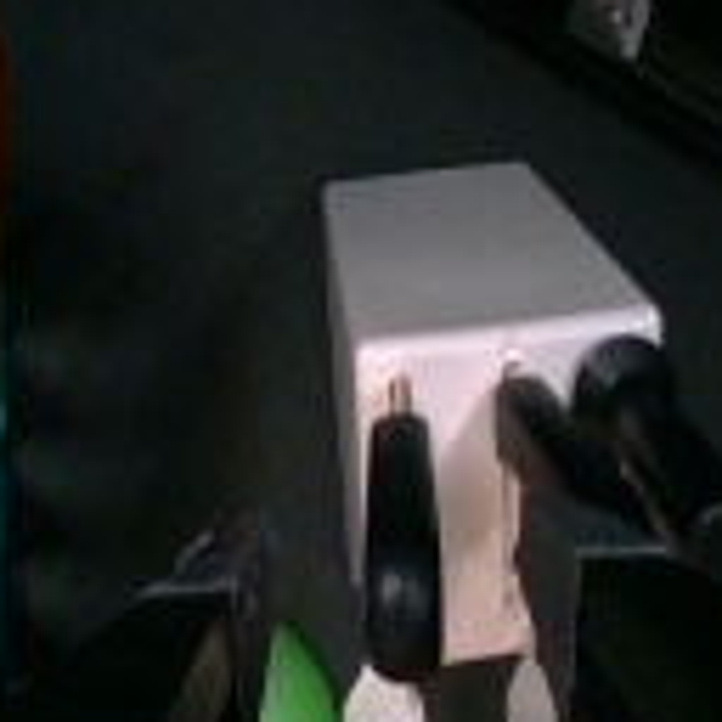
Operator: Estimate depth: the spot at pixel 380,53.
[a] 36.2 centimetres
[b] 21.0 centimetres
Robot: [a] 36.2 centimetres
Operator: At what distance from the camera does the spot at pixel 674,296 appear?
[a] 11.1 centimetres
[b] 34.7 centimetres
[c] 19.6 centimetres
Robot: [b] 34.7 centimetres
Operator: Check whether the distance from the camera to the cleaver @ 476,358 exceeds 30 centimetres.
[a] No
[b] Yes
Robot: [a] No
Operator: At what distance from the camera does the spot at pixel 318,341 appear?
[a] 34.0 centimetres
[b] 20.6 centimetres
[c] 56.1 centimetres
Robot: [a] 34.0 centimetres
